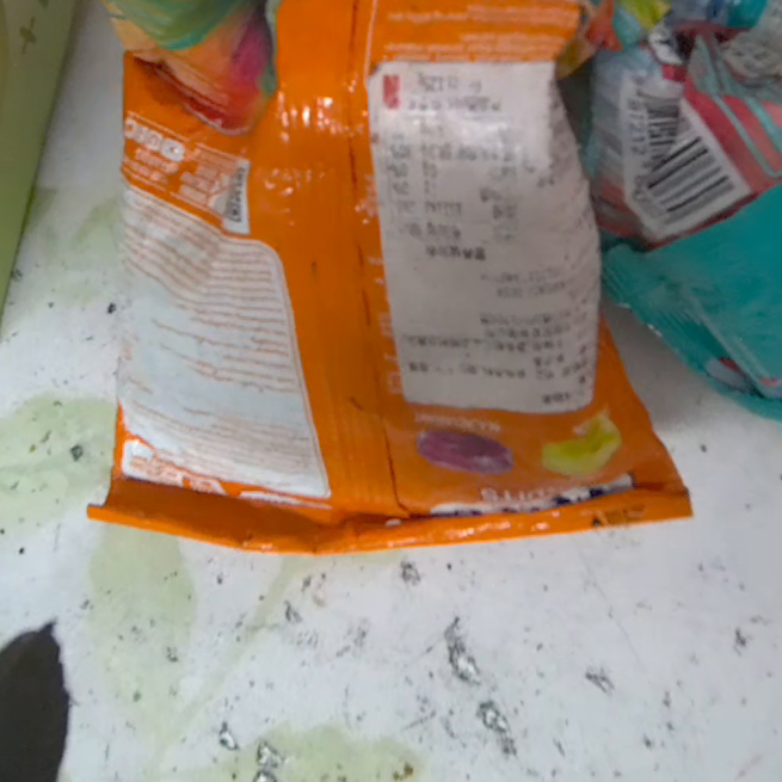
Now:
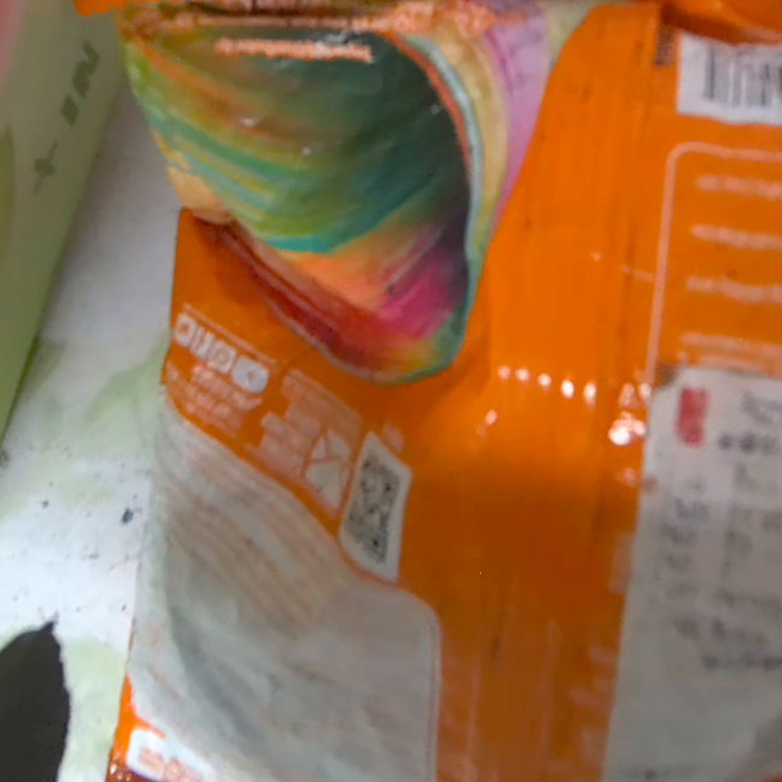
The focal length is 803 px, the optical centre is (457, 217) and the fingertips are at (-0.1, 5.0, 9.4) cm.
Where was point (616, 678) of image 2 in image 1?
[385, 273]
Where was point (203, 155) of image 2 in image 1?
out of view
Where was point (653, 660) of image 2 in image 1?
[402, 257]
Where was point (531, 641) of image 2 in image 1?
[333, 256]
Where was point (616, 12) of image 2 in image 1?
out of view
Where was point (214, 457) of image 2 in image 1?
[153, 206]
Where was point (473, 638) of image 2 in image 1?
[300, 261]
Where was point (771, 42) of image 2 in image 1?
out of view
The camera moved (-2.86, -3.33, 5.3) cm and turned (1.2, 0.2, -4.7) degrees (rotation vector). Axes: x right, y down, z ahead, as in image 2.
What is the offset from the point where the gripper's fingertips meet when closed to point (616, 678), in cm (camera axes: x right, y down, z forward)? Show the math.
Match in image 1: (385, 273)
Lens distortion: small
Corrected for the turn = (385, 273) rotated by (-1.2, -0.2, 4.7) degrees = (377, 284)
Shift in y = 284 - 678 = -394 px
Pixels from centre = 284 - 217 = 67 px
Depth = (focal length · move down - pixels from centre · move ahead) / shift = (803 · (-3.33) - 67 · 5.3) / (-394) = (-2673.99 - 355.1) / (-394) = -3029.09 / (-394) = 7.7 cm
Right of the camera ≈ 1.5 cm
Down from the camera ≈ 4.1 cm
Offset = (right, down, depth) - fingertips = (1.5, 4.1, 7.7) - (-0.1, 5.0, 9.4) = (1.6, -0.9, -1.7) cm
Is that point where the fingertips would close? maybe
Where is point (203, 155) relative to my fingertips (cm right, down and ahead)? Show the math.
Match in image 1: out of view, so can't triangulate
Estimated depth ≈ 9.7 cm
Right of the camera = (x - centre x) · depth / focal length = (203 - 457) · 9.7 / 803 = -3.1 cm
Down from the camera = (y - centre y) · depth / focal length = (155 - 217) · 9.7 / 803 = -0.7 cm
Offset = (right, down, depth) - fingertips = (-3.1, -0.7, 9.7) - (-0.1, 5.0, 9.4) = (-3.0, -5.7, 0.3) cm
Is that point where the fingertips would close? no
